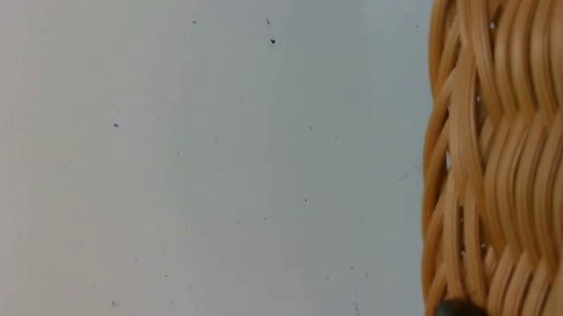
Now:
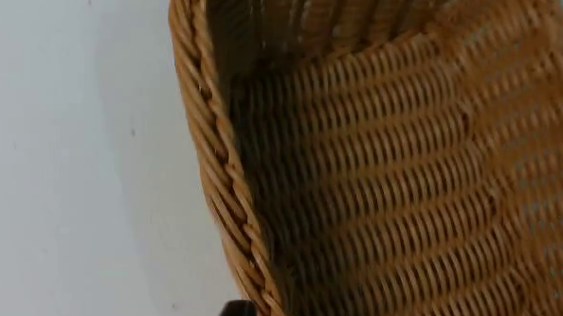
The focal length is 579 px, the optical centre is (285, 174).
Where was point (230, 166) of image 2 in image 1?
moved
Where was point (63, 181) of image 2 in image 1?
[29, 169]
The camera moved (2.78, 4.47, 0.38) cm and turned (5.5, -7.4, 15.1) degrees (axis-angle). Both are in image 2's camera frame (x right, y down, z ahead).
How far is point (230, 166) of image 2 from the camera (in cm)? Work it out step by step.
In image 1: it moved, so can't triangulate
Estimated depth ≈ 22.1 cm
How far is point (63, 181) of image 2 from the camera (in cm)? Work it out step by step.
In image 1: (29, 169)
Lens distortion: small
Corrected for the turn = (29, 169) rotated by (-5.5, 7.4, -15.1) degrees = (126, 278)
Shift in y = 278 − 181 = 97 px
Pixels from centre = 278 − 174 = 104 px
Depth = (focal length × move down − pixels from centre × move ahead) ÷ shift = (579 × 4.47 − 104 × 0.38) ÷ 97 = (2588.13 − 39.52) ÷ 97 = 2548.61 ÷ 97 = 26.3 cm
